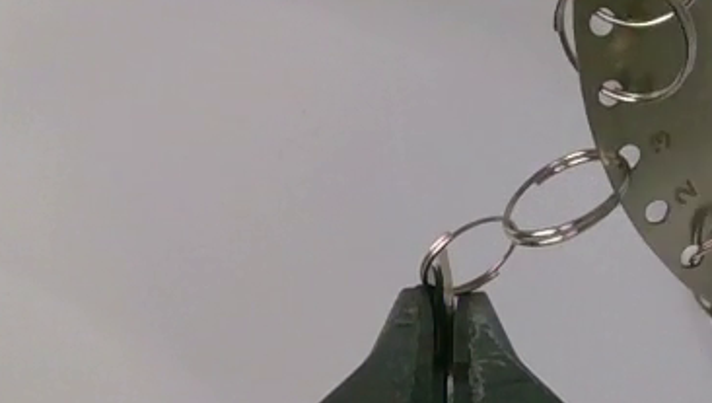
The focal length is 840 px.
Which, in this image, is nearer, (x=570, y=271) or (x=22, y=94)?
(x=22, y=94)

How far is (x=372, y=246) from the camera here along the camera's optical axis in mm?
689

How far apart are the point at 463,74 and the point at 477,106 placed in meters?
0.028

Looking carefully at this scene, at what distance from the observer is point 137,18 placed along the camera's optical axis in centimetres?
64.4

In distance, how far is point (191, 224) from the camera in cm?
66.5

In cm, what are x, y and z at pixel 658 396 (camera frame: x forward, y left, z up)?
(74.4, -27.9, -18.0)

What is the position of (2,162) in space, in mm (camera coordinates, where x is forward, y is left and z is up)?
(640, 253, 28)

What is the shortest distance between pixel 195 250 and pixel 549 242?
289mm

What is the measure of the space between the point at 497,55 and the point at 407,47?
0.250ft

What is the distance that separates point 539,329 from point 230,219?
0.916 feet

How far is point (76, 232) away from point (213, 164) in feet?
0.364

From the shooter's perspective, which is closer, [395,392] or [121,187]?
[395,392]

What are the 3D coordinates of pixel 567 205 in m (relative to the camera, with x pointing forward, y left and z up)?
(0.711, -0.184, -0.003)

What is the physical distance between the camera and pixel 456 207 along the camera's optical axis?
2.284 ft

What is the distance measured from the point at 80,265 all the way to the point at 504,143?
346 millimetres

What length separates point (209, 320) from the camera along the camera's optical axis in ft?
2.214

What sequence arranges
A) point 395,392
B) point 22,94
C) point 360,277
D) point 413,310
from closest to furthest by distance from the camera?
point 395,392, point 413,310, point 22,94, point 360,277

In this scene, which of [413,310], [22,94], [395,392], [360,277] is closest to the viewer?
[395,392]

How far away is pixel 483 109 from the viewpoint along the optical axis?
27.24 inches

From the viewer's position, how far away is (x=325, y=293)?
68.7 centimetres

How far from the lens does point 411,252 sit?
69.5 centimetres

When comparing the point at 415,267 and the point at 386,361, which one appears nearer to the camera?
the point at 386,361

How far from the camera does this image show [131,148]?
653 mm
